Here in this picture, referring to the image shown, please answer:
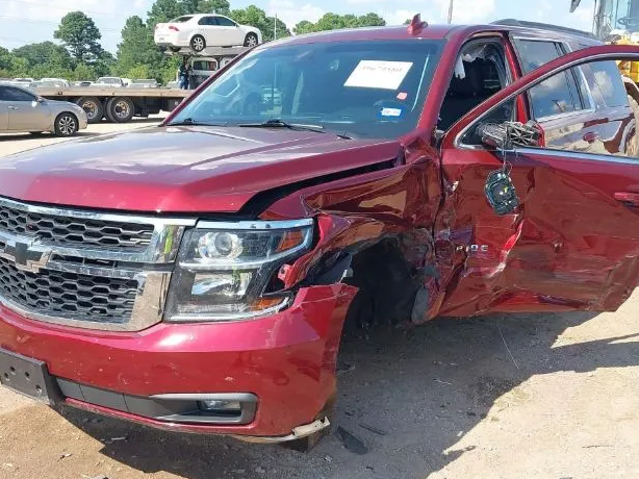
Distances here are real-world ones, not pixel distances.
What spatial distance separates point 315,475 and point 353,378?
971 millimetres

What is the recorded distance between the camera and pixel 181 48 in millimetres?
23949

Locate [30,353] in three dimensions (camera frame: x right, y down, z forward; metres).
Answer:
(-1.16, 0.46, 2.63)

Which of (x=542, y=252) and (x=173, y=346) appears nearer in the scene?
(x=173, y=346)

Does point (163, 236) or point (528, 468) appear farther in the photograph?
point (528, 468)

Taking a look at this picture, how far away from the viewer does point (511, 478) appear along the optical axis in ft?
9.83

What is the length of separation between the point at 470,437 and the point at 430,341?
1227 mm

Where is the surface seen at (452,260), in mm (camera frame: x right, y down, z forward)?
(686, 111, 3490)

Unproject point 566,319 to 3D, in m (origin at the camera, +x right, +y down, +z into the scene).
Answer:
(1.86, 0.60, 5.10)

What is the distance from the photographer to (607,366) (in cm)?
421

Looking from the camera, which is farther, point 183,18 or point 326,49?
point 183,18

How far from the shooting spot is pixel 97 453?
3.12 metres

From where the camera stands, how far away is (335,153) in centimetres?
286

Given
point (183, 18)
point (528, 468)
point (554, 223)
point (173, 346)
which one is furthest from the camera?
point (183, 18)

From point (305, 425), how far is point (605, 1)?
13029mm

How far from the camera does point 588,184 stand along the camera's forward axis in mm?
3787

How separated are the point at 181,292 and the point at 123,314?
26 cm

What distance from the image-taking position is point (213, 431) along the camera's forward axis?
248cm

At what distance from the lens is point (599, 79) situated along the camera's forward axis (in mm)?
5176

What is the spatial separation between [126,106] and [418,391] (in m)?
21.5

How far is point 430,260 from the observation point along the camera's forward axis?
3.39m

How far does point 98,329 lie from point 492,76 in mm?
2978

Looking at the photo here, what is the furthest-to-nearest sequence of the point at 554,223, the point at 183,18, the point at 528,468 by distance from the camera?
the point at 183,18 > the point at 554,223 > the point at 528,468
